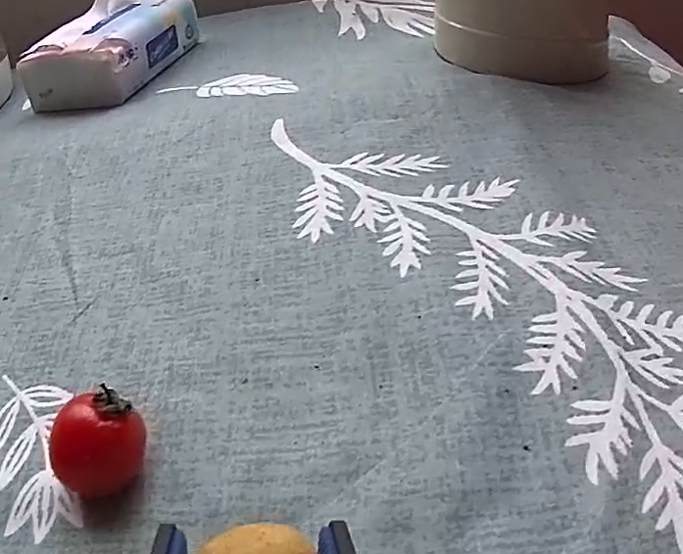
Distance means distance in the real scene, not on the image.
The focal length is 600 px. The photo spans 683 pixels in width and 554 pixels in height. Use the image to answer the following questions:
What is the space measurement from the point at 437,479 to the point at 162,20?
40.5cm

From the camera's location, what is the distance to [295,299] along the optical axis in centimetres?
21.3

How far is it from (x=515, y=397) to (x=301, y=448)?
0.065m

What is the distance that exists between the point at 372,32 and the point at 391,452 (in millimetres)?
385

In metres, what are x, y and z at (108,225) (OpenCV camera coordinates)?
(-0.107, -0.026, 0.266)

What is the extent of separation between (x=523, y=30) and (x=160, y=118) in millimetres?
232

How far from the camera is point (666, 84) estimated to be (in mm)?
349

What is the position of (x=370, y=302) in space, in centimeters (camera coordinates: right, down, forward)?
(1.0, 0.9, 20.7)

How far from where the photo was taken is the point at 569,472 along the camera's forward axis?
14.9 centimetres

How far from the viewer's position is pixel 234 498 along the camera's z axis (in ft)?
0.497

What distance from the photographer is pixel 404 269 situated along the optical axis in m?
0.219

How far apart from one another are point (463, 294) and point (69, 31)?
0.372m

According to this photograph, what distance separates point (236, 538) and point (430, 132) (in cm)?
24.2

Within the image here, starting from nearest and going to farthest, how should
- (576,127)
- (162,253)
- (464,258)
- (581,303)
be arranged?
(581,303) → (464,258) → (162,253) → (576,127)

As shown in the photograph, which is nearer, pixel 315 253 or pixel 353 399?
pixel 353 399

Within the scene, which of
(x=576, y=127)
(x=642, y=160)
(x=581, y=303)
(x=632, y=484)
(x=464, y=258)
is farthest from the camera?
(x=576, y=127)

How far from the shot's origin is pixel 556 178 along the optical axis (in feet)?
0.861

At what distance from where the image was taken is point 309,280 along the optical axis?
0.220 meters

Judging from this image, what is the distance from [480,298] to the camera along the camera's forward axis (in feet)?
0.671

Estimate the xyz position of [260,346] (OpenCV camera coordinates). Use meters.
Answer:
(-0.027, 0.023, 0.196)

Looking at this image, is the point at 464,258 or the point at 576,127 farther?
the point at 576,127

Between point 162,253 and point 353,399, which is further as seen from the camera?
point 162,253

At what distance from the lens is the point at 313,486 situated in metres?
0.153
